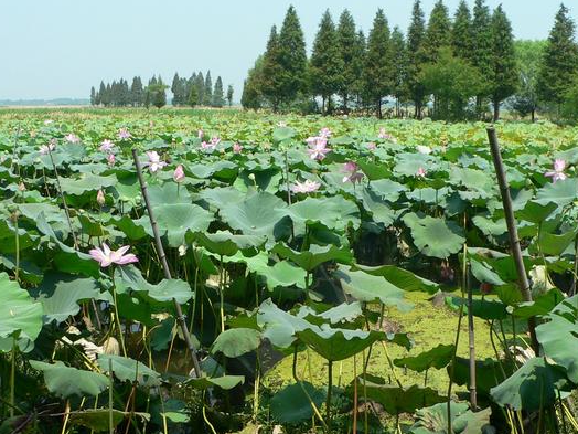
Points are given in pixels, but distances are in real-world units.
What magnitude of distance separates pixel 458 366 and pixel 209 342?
118 centimetres

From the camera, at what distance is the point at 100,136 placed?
377 inches

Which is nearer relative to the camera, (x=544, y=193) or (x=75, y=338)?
(x=75, y=338)

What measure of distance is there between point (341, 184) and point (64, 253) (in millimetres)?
2379

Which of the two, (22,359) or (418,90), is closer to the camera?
(22,359)

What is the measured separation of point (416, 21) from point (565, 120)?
1637 centimetres

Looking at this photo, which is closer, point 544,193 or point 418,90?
point 544,193

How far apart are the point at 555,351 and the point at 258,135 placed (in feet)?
31.0

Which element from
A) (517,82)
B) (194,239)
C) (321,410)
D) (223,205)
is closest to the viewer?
(321,410)

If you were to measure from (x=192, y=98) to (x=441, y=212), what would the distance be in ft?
221

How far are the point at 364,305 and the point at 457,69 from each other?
3512 cm

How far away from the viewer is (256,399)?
225 centimetres

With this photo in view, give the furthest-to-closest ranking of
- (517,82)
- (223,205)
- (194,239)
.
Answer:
1. (517,82)
2. (223,205)
3. (194,239)

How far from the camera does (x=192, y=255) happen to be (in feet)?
9.46

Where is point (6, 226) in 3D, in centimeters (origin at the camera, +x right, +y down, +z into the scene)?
(-86, 3, 199)

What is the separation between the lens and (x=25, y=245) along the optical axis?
2161mm

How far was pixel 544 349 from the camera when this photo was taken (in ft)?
4.14

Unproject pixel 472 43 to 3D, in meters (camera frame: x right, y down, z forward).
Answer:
(11.31, -10.66, 39.58)

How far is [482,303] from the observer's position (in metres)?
1.84

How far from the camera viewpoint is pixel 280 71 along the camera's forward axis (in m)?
45.6

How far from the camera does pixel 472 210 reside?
4.54 meters

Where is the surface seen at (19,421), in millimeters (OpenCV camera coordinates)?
(-688, 521, 1662)

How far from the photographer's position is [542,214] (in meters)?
2.53
